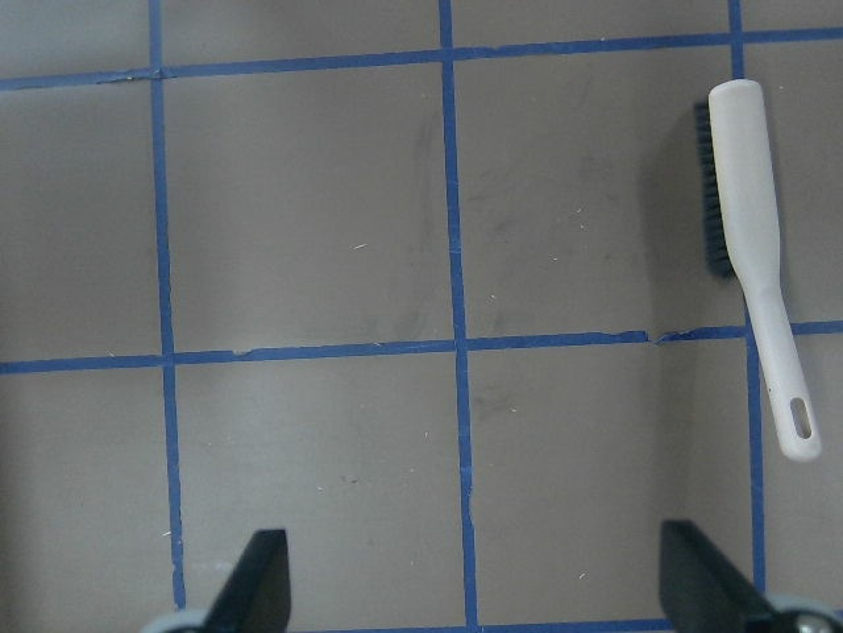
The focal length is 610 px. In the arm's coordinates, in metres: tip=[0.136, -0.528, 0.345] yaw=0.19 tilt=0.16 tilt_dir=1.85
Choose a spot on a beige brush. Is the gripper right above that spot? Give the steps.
Beige brush: at (759, 251)
Going straight down, the gripper lands at: (450, 411)
Gap right in the picture ~ 0.228 m
Gap up in the picture ~ 0.117 m
Picture right, in the arm's axes = (cos(yaw), sin(yaw)) = (cos(0.19), sin(0.19)) = (0.982, 0.189)
Picture up, in the arm's axes = (-sin(yaw), cos(yaw)) = (-0.189, 0.982)
Move = gap right * picture right + gap up * picture up = 0.228 * (0.982, 0.189) + 0.117 * (-0.189, 0.982) = (0.202, 0.158) m
Target = tip + move = (0.136, -0.528) + (0.202, 0.158) = (0.338, -0.370) m
Length of the move = sqrt(0.202**2 + 0.158**2) = 0.256 m
Lined up (within 0.02 m)? 0.256 >= 0.02, so no
